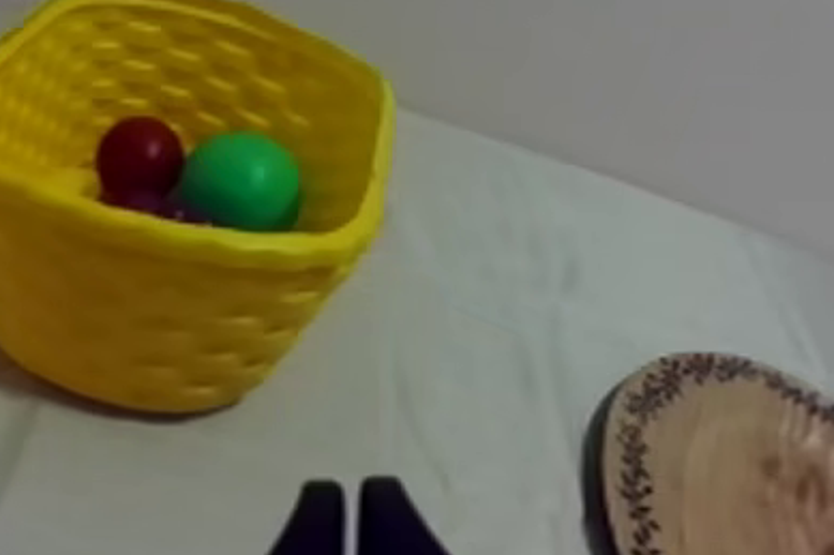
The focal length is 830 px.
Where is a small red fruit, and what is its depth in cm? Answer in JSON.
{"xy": [140, 155], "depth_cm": 42.1}
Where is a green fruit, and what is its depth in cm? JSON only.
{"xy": [241, 181], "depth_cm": 41.2}
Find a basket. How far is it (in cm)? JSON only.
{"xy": [151, 298], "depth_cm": 29.1}
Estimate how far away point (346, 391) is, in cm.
40.7
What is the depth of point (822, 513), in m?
0.44
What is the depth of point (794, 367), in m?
0.56
